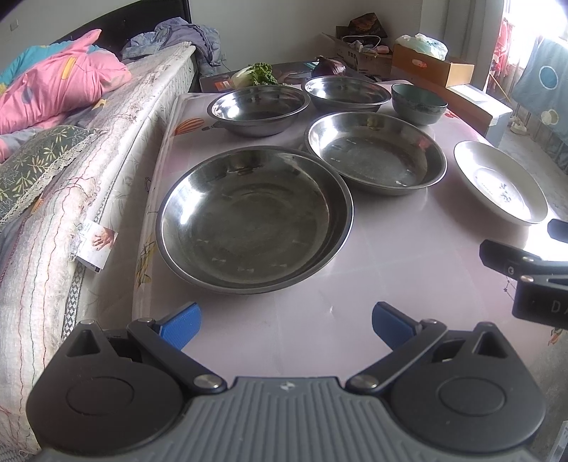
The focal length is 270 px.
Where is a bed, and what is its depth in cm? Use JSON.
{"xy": [88, 149], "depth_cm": 31.6}
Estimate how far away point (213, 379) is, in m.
0.061
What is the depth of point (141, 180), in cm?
50.4
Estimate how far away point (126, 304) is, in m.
0.354
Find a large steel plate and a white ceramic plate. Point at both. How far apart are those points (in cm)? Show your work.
Large steel plate: pixel (254, 218), depth ≈ 28.6 cm
White ceramic plate: pixel (500, 187), depth ≈ 30.6 cm
Difference in the image plane ≈ 37.4 cm
Depth difference = 30.6 - 28.6 = 2.0 cm
Total distance = √(difference in the image plane² + depth difference²) = √(37.4² + 2.0²) = 37.5 cm
